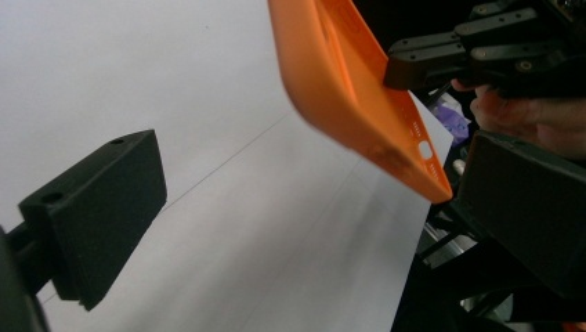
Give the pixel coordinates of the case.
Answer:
[346, 89]

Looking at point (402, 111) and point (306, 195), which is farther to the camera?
point (306, 195)

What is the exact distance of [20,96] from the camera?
189mm

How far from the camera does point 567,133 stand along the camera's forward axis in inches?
7.44

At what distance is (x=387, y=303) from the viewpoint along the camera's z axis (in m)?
0.271

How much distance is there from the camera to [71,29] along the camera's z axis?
0.748ft

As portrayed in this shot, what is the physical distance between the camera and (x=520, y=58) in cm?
15.8

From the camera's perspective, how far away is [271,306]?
0.214m

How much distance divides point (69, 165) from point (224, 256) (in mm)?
115

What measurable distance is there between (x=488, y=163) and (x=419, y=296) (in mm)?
284

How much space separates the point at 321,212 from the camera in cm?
27.8

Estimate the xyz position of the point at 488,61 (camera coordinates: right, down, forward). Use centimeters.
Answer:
(10.5, -5.7, 16.1)

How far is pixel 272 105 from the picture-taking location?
309 millimetres

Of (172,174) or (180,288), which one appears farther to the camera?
(172,174)

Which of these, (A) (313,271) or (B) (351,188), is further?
(B) (351,188)

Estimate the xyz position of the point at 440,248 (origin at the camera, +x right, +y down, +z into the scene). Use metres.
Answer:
(0.596, 0.332, 1.211)

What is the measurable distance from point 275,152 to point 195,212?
3.80 inches
